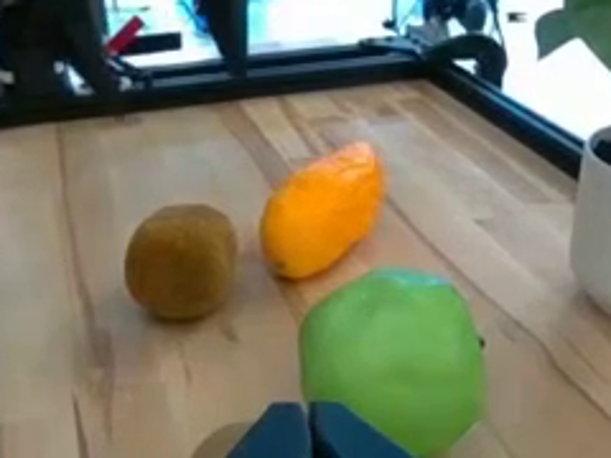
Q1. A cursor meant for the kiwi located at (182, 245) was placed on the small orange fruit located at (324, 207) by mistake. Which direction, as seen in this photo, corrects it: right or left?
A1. Left

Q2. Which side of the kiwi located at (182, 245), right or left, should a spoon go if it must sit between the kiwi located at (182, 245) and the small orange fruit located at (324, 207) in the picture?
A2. Right

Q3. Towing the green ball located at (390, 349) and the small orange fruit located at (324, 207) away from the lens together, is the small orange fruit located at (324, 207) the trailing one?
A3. No

